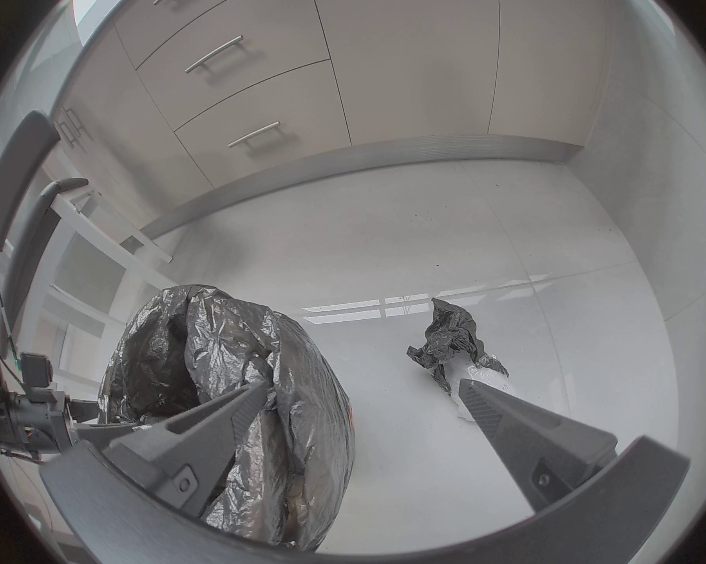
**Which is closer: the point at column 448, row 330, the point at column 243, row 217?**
point at column 448, row 330

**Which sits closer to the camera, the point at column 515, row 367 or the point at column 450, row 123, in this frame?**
point at column 515, row 367

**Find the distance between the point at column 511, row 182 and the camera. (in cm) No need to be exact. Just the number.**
46

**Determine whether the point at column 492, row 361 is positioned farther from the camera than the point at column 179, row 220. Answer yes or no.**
no

